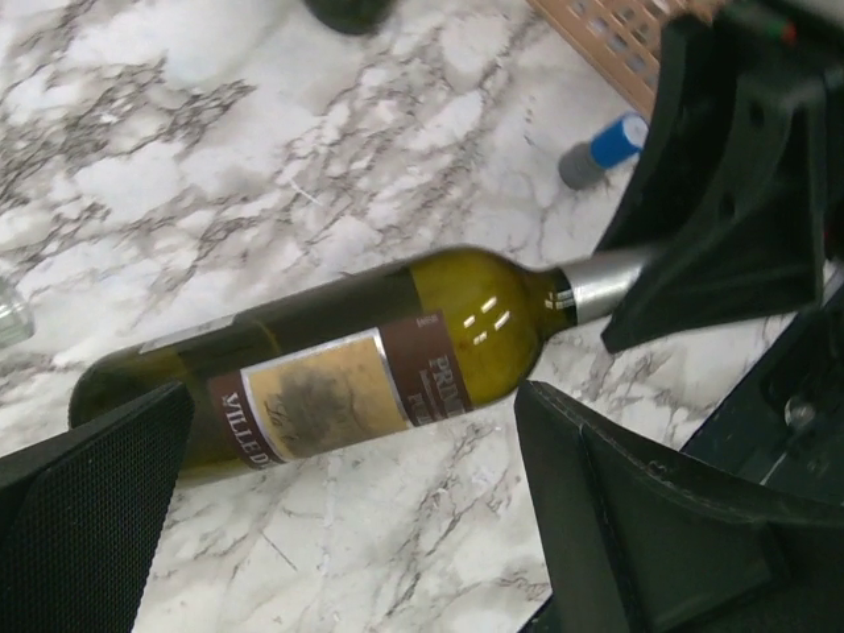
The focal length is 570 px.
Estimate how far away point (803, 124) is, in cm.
16.4
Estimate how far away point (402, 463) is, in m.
0.350
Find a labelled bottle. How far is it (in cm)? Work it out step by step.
Position in the image: (356, 361)
Endpoints: (347, 277), (391, 433)
Apparent size = √((391 - 347)² + (433 - 277)²) = 162 px
Physical size ≈ 6.7 cm
Distance = focal length · physical size / apparent size = 570 · 6.7 / 162 = 23.6 cm
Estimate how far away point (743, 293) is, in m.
0.222
